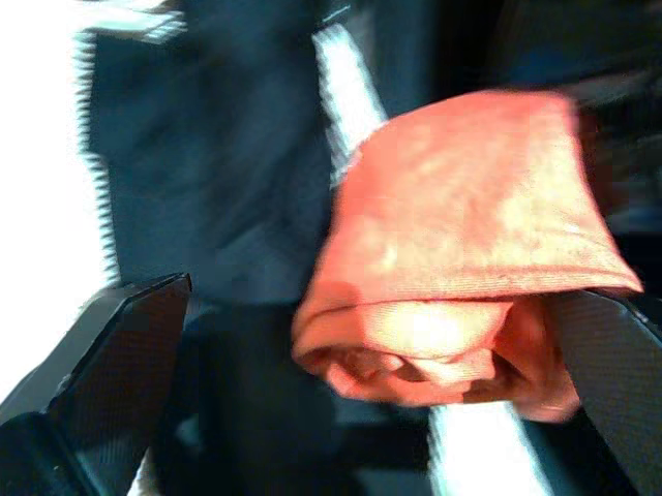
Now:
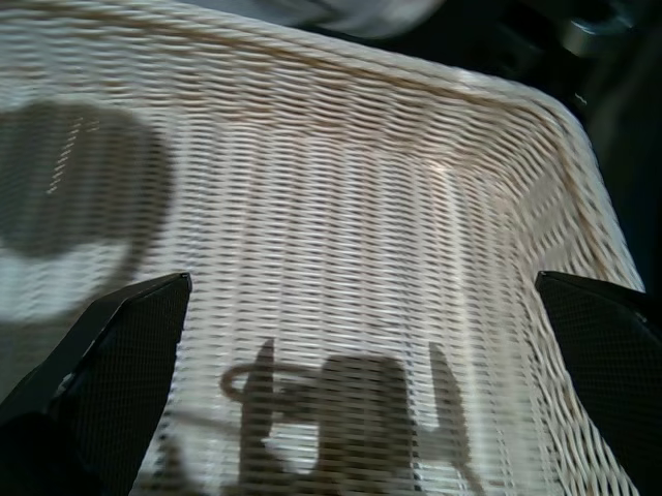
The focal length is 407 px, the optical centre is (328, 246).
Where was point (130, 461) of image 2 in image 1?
on the gripper
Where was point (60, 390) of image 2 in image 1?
on the gripper
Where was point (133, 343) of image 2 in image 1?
on the gripper
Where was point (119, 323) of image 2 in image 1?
on the gripper
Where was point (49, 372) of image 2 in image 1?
on the gripper
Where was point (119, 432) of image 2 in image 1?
on the gripper
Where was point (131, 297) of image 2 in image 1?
on the gripper
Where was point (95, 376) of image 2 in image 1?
on the gripper
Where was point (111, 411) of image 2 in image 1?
on the gripper
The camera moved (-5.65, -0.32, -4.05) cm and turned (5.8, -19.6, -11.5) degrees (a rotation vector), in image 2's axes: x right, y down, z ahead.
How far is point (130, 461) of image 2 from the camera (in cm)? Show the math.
In image 1: it moves with the camera, so can't triangulate
Estimated depth ~ 7.3 cm
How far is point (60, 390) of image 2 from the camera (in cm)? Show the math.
In image 1: it moves with the camera, so can't triangulate
Estimated depth ~ 5.8 cm
